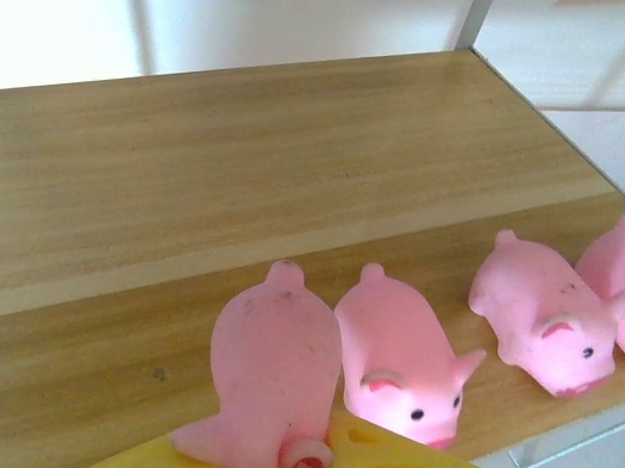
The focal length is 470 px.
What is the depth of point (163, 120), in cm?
20.0
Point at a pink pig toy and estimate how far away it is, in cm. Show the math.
Position in the image: (552, 326)
Endpoints: (499, 356), (581, 279)
Apparent size = √((581 − 499)² + (356 − 279)²) = 112 px
Real size ≈ 3.3 cm
Depth = focal length × real size ÷ apparent size = 470 × 3.3 ÷ 112 = 13.8 cm
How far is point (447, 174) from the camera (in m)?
0.197
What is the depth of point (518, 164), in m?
0.207
